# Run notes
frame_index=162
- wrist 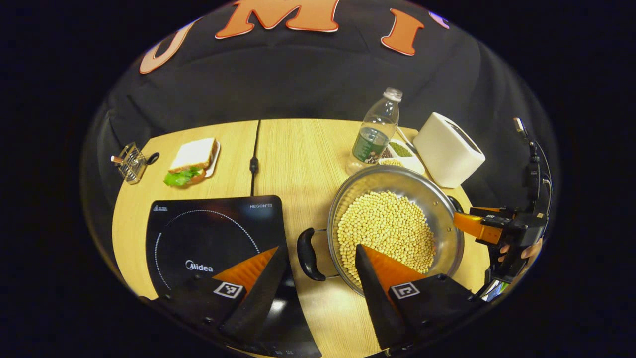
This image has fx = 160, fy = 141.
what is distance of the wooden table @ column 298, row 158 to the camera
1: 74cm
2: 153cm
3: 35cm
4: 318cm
3: 35cm
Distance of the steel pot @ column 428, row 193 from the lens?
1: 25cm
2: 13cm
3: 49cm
1: 25cm
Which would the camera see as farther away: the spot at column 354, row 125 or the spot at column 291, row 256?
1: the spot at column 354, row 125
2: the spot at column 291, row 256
1: the spot at column 354, row 125
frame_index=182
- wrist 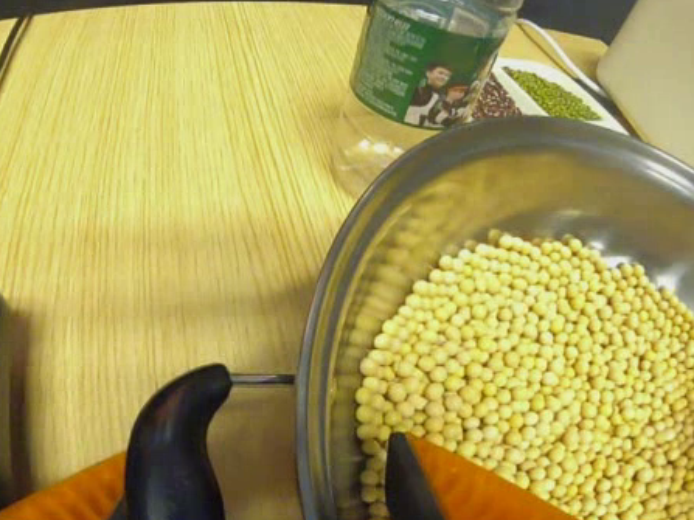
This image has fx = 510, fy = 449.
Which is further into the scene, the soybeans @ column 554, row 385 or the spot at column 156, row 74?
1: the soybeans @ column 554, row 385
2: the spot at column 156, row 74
2: the spot at column 156, row 74
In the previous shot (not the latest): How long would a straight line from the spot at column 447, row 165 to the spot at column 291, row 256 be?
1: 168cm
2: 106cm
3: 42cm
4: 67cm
3: 42cm
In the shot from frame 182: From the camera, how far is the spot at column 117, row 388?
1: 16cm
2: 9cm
1: 16cm
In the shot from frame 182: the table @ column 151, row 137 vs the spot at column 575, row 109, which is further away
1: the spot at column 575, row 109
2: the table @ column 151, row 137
1: the spot at column 575, row 109
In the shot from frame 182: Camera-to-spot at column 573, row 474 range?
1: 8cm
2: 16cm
2: 16cm
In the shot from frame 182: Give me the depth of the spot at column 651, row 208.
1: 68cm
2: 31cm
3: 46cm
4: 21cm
4: 21cm
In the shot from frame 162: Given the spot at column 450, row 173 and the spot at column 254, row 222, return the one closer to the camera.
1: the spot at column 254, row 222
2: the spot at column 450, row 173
1: the spot at column 254, row 222
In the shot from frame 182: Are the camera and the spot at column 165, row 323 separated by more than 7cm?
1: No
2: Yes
2: Yes
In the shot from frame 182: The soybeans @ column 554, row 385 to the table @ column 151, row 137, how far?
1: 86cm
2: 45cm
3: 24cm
3: 24cm
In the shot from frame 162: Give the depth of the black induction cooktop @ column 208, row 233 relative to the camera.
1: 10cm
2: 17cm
2: 17cm
